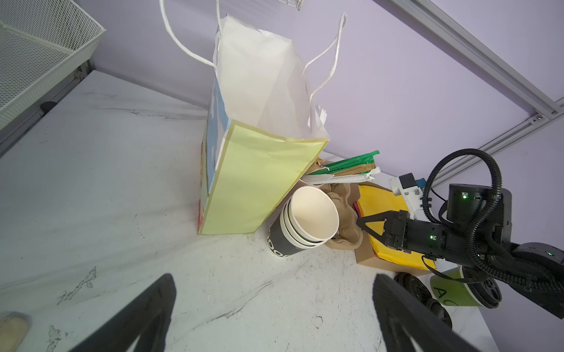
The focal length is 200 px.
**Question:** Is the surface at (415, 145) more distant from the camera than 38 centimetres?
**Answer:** yes

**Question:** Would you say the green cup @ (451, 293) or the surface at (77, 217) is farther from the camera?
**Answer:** the green cup @ (451, 293)

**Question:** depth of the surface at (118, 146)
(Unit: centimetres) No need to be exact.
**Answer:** approx. 39 centimetres

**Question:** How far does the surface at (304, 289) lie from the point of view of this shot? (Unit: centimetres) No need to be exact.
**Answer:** approx. 39 centimetres

